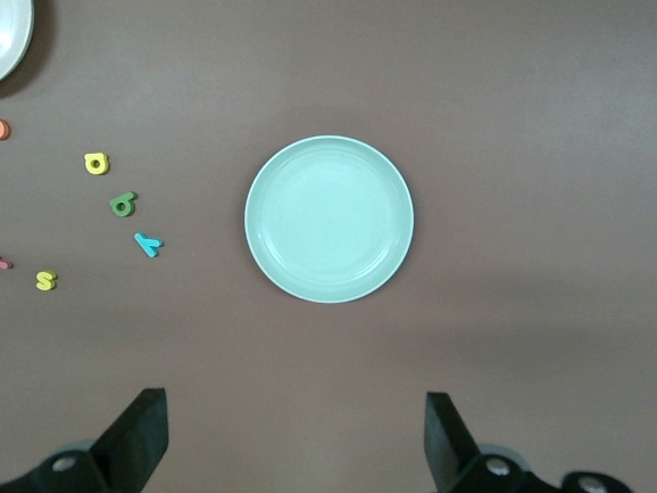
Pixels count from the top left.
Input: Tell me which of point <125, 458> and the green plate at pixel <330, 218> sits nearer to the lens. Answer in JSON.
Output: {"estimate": "point <125, 458>"}
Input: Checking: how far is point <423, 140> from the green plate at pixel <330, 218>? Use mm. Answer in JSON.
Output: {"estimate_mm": 144}
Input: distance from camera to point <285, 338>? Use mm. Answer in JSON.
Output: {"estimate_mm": 569}
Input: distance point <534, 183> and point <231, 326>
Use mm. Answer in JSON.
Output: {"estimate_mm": 415}
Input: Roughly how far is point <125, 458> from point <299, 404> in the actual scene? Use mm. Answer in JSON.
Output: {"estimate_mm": 490}
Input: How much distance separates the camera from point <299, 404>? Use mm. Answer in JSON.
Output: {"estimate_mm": 585}
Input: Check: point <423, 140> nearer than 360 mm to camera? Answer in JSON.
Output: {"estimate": false}
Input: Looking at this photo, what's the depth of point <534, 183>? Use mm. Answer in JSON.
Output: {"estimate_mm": 524}
